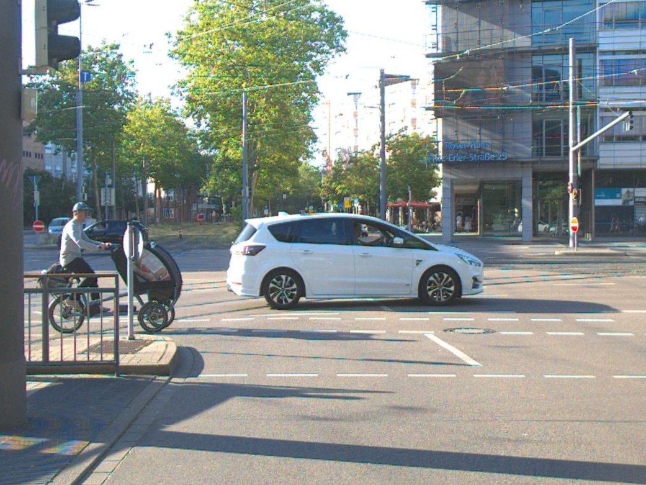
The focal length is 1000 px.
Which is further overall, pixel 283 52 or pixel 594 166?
pixel 283 52

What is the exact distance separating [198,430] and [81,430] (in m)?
0.86

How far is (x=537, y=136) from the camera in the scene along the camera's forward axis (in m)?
61.1

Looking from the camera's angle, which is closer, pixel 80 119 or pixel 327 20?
pixel 80 119

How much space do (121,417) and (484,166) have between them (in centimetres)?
5726

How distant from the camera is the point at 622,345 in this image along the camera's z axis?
500 inches

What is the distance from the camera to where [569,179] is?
191ft

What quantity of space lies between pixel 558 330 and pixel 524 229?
49333mm

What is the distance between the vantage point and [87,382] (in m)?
9.49

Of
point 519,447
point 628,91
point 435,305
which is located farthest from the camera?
point 628,91

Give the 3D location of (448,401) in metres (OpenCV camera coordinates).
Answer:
(1.09, 1.31, 8.66)

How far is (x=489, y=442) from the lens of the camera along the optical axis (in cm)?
712

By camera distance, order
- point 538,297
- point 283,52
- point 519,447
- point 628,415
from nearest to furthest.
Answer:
1. point 519,447
2. point 628,415
3. point 538,297
4. point 283,52

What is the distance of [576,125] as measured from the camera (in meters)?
57.9

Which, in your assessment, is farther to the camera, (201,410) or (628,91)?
(628,91)

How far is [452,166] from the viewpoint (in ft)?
211

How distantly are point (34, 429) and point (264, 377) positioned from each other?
121 inches

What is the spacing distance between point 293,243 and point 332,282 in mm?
979

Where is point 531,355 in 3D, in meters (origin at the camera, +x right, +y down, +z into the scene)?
(2.42, 1.25, 11.58)

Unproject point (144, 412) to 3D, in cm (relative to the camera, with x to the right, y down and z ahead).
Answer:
(-145, 131, 818)

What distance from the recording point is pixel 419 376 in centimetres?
1005

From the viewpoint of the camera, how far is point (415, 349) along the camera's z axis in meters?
12.0

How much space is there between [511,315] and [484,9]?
50.1 meters
